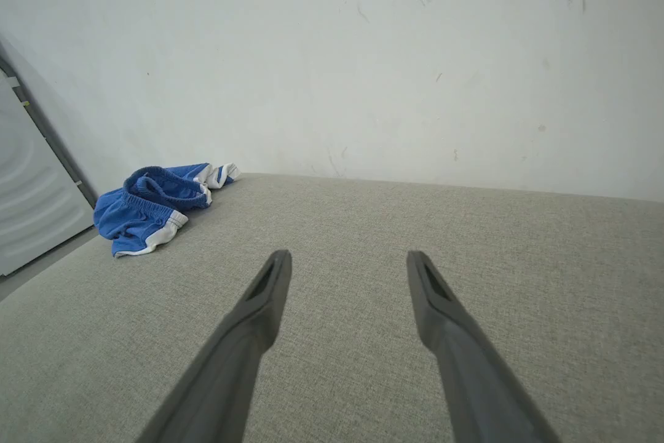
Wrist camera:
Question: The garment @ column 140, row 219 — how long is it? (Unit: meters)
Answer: 0.188 meters.

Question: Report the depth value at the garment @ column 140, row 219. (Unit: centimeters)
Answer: 39.5 centimeters.

